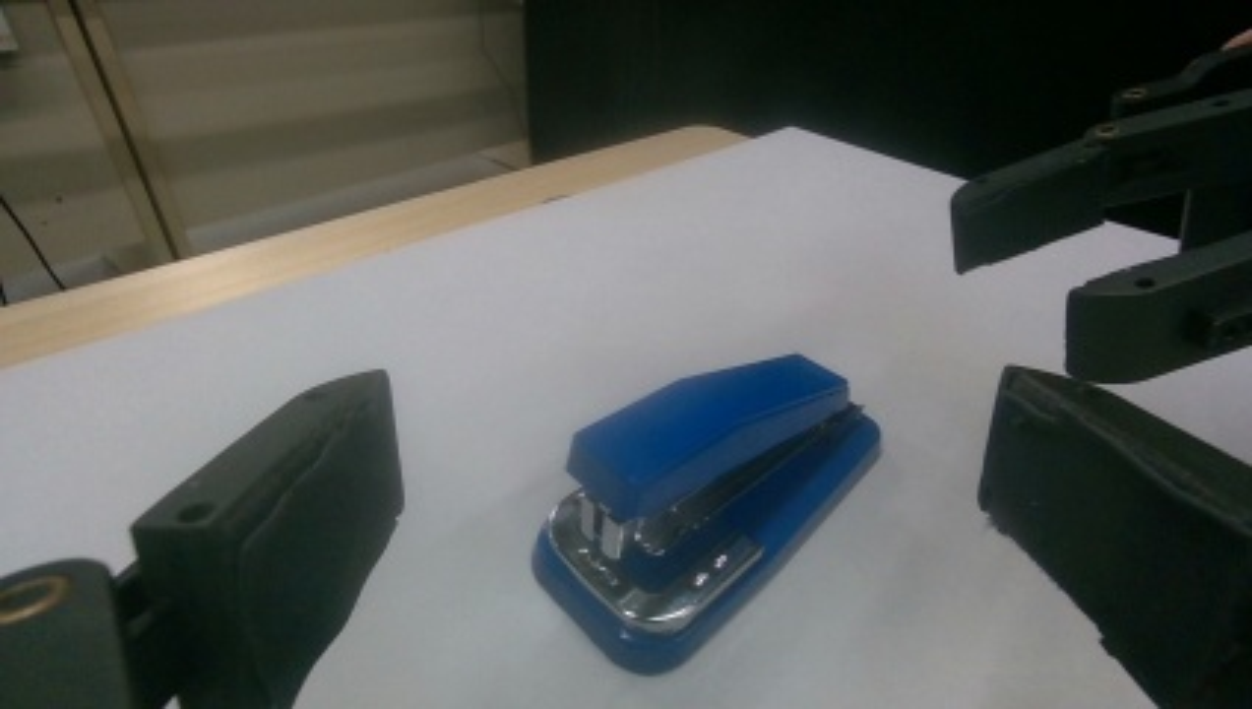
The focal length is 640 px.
- How long is the stapler at <716, 471> please? (Unit: centimeters) Tell me briefly.
- 11.4 cm.
- Tell me the distance from the camera to the stapler at <716, 471>. (Unit: centimeters) Tell me briefly.
- Roughly 17.6 cm.
